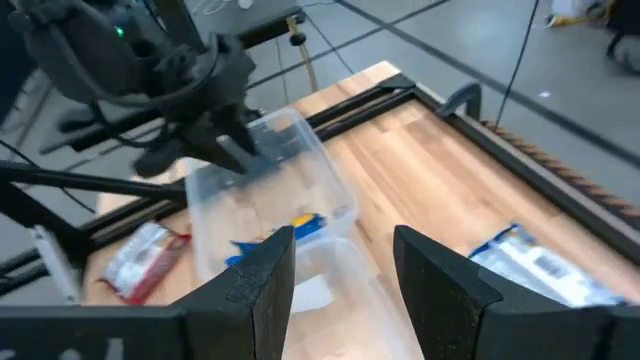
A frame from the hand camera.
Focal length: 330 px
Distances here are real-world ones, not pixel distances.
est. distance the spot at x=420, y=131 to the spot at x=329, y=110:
0.20 m.
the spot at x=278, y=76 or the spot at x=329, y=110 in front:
The spot at x=329, y=110.
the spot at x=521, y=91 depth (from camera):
1.84 m.
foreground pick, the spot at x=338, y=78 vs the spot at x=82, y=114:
The spot at x=82, y=114.
